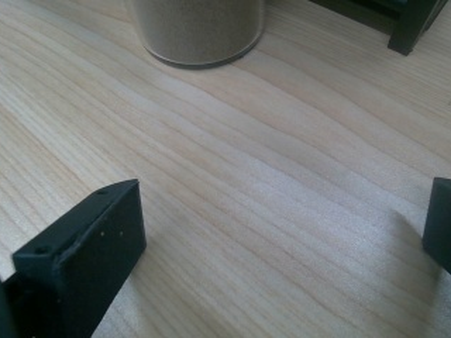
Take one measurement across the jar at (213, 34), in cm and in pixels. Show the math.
Real span ≈ 5.6 cm
Edge pixels: (138, 34), (261, 34)
Span in the image = 261 − 138 = 123 px
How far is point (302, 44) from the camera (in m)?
0.15
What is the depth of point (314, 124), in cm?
12.7
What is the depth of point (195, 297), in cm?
9.7
